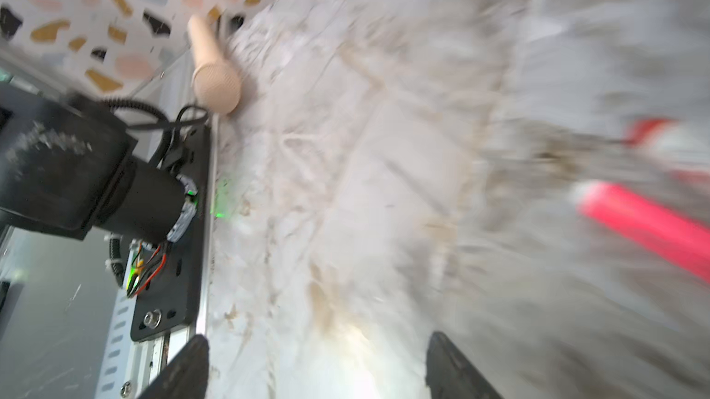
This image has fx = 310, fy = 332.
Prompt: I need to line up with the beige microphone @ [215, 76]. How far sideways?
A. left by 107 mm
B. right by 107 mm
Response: A

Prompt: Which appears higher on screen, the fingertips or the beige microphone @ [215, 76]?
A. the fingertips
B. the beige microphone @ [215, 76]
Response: B

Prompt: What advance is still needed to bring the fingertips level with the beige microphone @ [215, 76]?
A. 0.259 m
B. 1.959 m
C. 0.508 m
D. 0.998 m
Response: A

